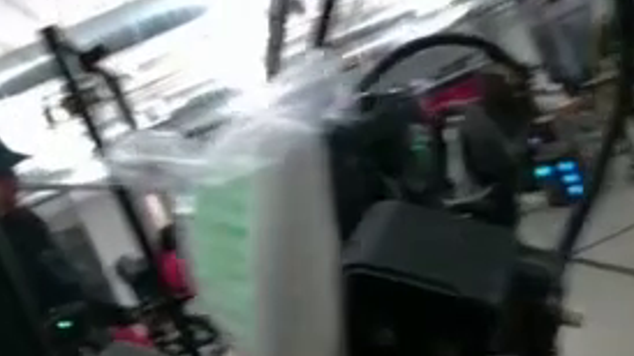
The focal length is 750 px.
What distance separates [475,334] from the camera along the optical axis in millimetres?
196

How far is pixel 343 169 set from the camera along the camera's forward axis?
26.1 cm

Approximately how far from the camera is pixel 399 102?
26.8 centimetres

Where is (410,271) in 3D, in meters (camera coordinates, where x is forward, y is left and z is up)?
(0.195, -0.025, -0.025)

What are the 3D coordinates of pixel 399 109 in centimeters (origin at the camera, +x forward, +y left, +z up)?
(26.9, -2.9, 2.3)

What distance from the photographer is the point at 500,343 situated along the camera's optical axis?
0.20m

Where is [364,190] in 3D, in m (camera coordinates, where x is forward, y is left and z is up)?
(0.261, -0.016, -0.005)

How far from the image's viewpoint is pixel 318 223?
0.11 metres

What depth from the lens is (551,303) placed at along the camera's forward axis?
0.20 meters

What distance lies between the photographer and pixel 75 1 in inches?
180.35

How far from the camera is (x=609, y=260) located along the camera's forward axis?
15.219ft

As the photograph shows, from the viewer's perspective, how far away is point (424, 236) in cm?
20.6
